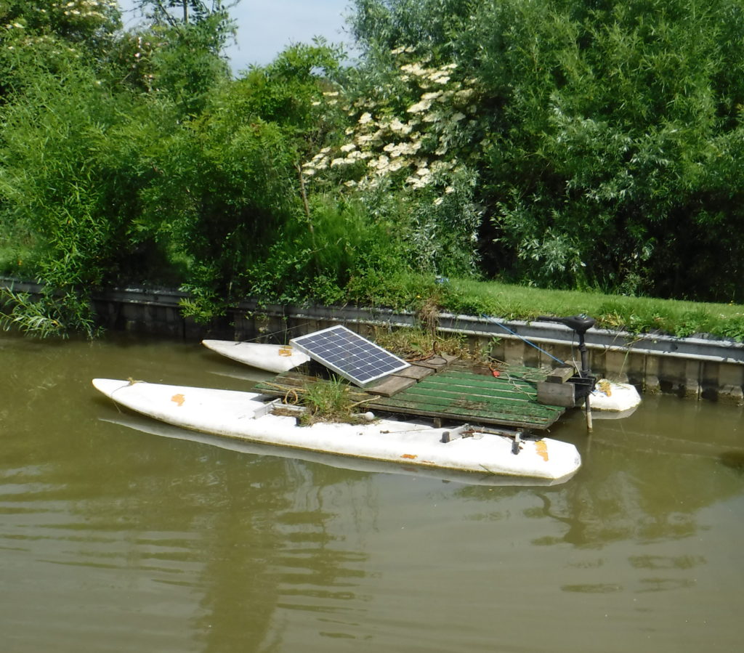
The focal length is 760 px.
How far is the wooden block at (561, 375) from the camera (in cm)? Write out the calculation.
Edge pixels: (545, 378), (575, 371)
Real span ≈ 28.7 cm
Span in pixels = √((575 − 545)² + (378 − 371)²) = 31 px
Depth = focal length × real span / span in pixels = 760 × 28.7 / 31 = 703.6 cm
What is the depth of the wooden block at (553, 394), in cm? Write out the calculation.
Edge pixels: (536, 394), (575, 394)
Real span ≈ 36.0 cm
Span in pixels = 575 − 536 = 39 px
Depth = focal length × real span / span in pixels = 760 × 36.0 / 39 = 701.5 cm
